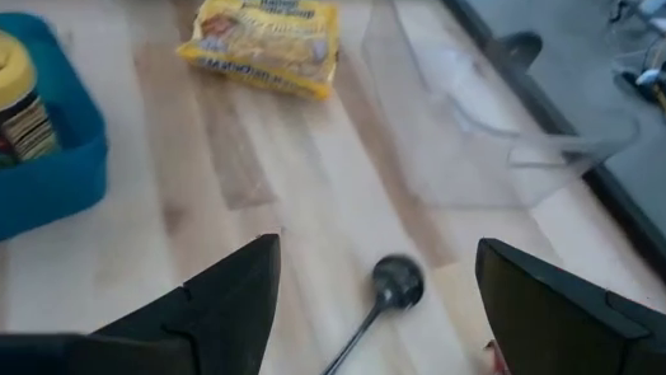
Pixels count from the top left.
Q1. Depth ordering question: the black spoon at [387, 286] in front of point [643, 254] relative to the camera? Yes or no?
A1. Yes.

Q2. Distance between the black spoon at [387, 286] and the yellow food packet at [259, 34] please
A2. 237 millimeters.

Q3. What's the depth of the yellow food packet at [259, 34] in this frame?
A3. 359 millimeters.

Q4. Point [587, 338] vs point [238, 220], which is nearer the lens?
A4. Point [587, 338].

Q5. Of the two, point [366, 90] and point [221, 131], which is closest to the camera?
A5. Point [221, 131].

